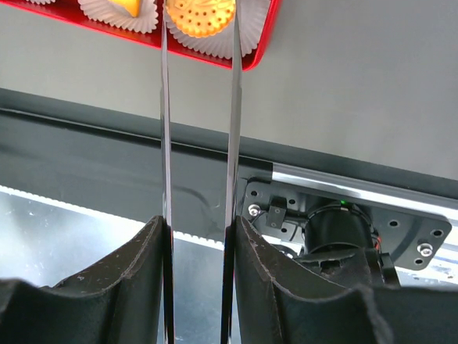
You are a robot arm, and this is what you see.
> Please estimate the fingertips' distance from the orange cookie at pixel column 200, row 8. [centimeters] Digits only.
13.1
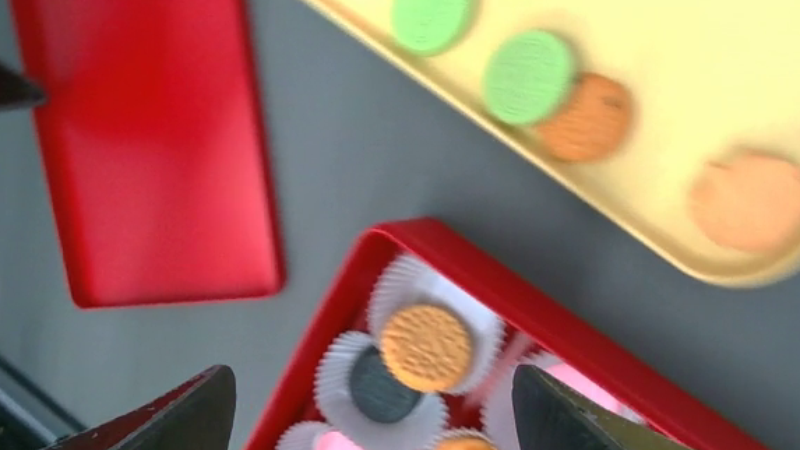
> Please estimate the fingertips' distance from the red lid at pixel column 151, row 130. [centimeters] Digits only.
31.3
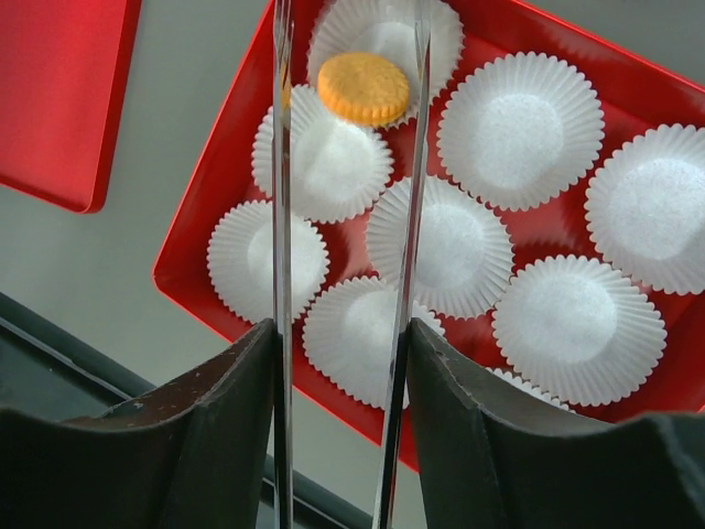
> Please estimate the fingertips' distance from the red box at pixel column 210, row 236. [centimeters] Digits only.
14.1
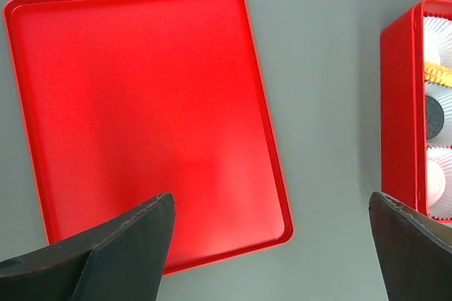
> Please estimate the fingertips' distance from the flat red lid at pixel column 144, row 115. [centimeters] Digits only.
19.3
